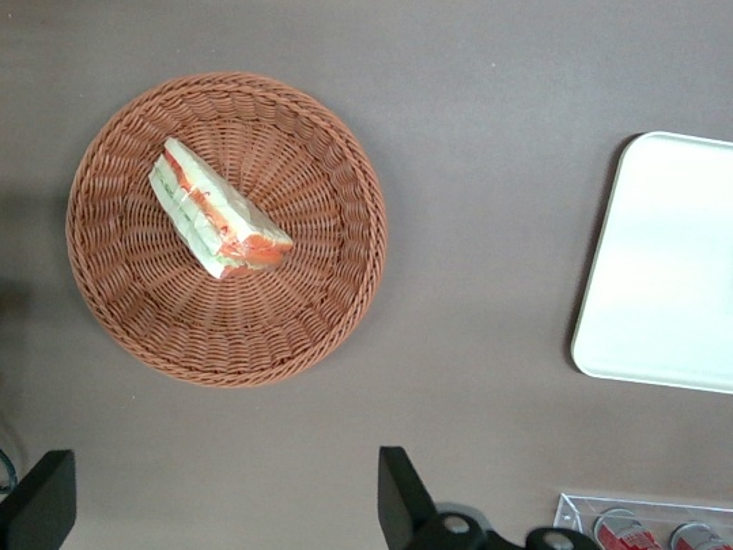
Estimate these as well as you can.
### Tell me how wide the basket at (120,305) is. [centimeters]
around 29 centimeters

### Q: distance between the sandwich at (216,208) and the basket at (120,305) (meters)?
around 0.16 meters

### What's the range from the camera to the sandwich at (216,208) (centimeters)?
around 42 centimeters

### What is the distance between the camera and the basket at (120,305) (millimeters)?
around 509 millimeters

